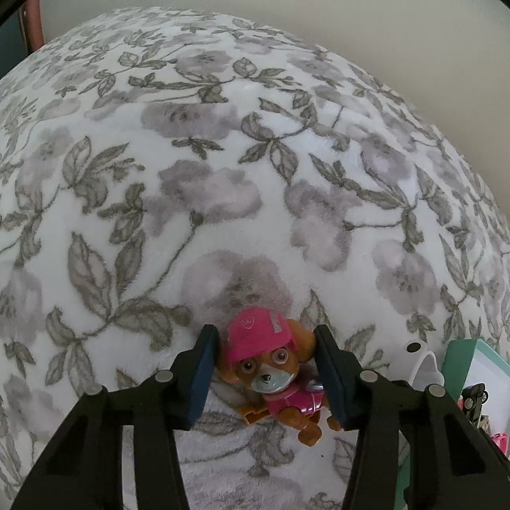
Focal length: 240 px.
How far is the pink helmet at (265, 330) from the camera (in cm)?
10.5
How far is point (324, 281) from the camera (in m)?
0.146
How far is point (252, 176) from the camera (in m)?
0.153
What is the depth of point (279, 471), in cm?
11.1
